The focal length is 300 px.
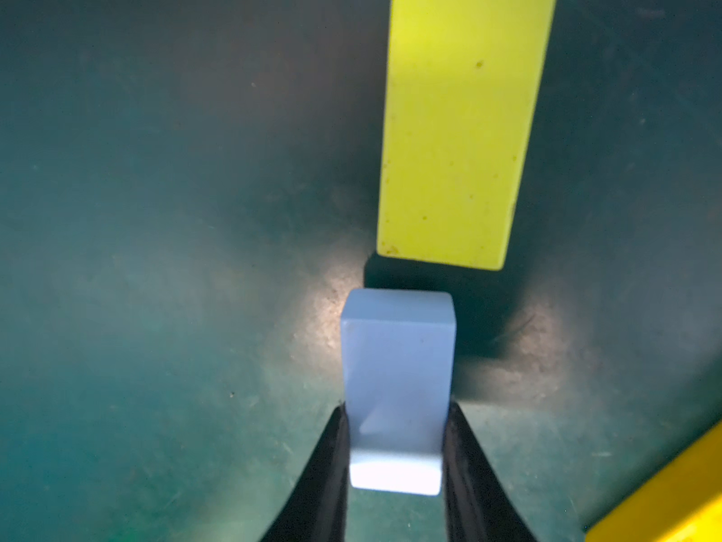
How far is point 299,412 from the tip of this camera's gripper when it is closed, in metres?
0.04

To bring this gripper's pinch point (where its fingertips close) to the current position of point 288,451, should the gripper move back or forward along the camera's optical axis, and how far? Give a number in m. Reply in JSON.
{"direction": "forward", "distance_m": 0.029}

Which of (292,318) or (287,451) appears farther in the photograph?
(287,451)

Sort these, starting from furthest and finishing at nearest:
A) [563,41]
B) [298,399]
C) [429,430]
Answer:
[298,399] → [429,430] → [563,41]

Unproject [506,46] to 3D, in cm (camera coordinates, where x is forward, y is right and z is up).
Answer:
(5.4, 2.8, 4.0)

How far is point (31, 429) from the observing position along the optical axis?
15.5 cm

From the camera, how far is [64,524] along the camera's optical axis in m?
0.18

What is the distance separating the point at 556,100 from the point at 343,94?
0.172 ft

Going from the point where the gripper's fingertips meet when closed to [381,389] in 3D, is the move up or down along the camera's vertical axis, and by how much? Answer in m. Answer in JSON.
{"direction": "up", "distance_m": 0.018}

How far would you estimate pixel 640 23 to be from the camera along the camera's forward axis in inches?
2.31

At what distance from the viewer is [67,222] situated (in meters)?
0.11

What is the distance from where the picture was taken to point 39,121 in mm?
101

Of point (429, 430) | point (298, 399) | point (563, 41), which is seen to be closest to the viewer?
point (563, 41)

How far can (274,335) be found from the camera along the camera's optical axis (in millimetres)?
108

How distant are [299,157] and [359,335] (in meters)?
0.05

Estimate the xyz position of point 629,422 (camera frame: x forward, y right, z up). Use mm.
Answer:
(89, 85, -44)

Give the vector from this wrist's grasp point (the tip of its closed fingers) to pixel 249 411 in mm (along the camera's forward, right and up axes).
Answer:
(26, -52, -3)

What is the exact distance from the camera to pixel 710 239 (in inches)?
2.69

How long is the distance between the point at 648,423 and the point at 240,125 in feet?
0.48

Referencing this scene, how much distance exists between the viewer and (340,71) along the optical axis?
76 millimetres

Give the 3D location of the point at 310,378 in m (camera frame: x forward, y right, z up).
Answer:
(0.111, -0.017, -0.035)

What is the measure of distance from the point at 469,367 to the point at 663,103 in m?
0.08

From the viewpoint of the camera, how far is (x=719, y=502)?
0.08m

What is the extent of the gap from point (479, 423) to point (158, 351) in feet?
0.39

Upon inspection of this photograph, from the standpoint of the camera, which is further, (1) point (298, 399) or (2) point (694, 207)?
(1) point (298, 399)

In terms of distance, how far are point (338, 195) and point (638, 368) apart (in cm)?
10.0
